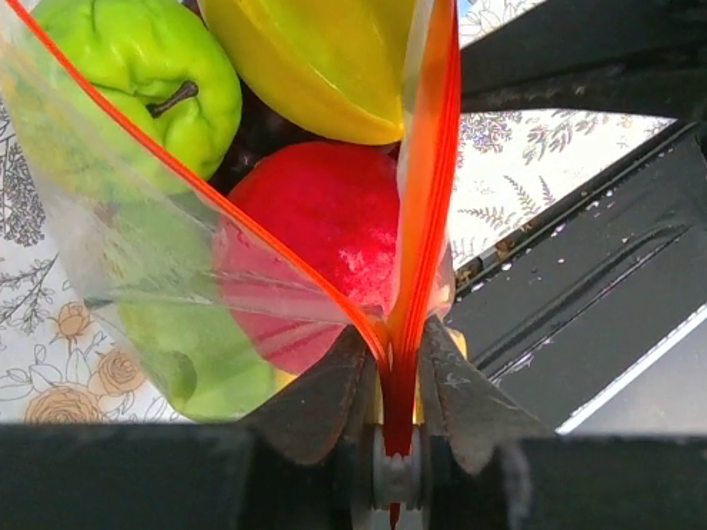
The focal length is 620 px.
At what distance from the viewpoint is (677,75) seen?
0.120 metres

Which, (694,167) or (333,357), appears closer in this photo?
(333,357)

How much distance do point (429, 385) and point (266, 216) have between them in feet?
0.335

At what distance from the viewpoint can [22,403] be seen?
1.174 feet

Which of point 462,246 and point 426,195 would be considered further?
point 462,246

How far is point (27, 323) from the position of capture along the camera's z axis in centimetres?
35.8

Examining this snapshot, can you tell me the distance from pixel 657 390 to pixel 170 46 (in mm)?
424

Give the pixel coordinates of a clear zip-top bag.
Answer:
[84,202]

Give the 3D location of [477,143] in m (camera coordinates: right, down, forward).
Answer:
(0.086, -0.084, 0.416)

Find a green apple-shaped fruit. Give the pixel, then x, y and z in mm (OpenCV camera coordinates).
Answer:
(140, 66), at (-59, -56, 175)

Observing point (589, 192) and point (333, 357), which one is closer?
point (333, 357)

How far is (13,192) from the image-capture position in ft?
1.163

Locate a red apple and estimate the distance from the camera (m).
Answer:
(322, 245), 0.179 m

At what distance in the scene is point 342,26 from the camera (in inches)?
6.73

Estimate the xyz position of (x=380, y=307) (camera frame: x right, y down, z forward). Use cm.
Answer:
(0.8, 1.2, 17.5)

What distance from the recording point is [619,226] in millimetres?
441

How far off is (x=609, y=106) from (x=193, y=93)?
117mm

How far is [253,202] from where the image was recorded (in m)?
0.190

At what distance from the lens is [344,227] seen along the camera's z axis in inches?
7.04

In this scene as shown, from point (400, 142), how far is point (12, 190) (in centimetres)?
26.7

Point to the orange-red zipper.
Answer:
(430, 152)
